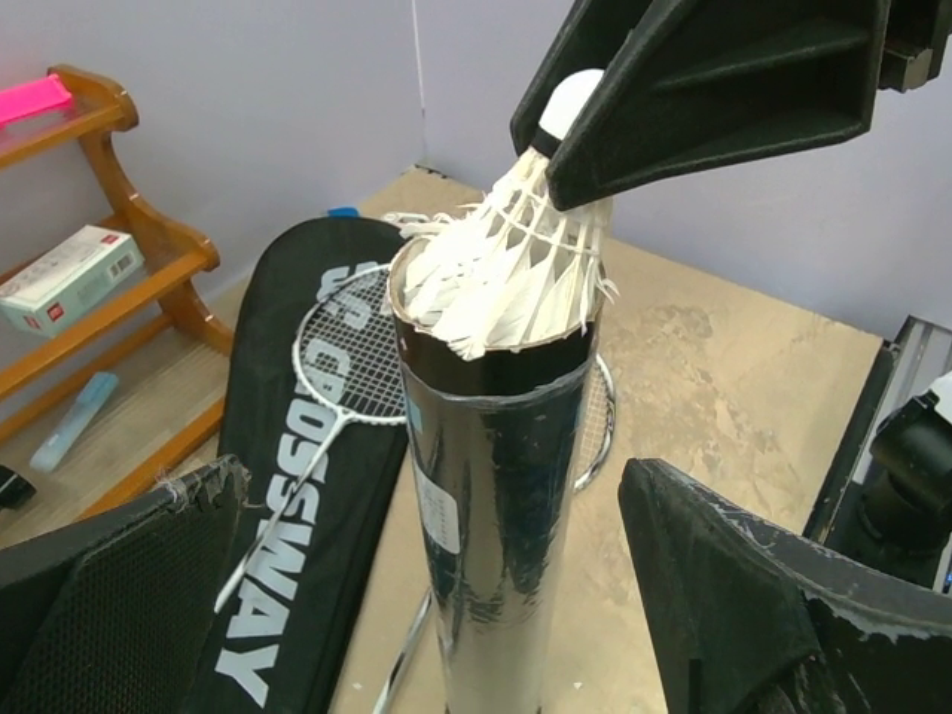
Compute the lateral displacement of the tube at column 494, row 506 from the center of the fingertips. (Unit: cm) I'd say 1.3 cm to the right.
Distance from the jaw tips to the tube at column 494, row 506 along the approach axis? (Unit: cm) Roughly 3.2 cm ahead of the tips.
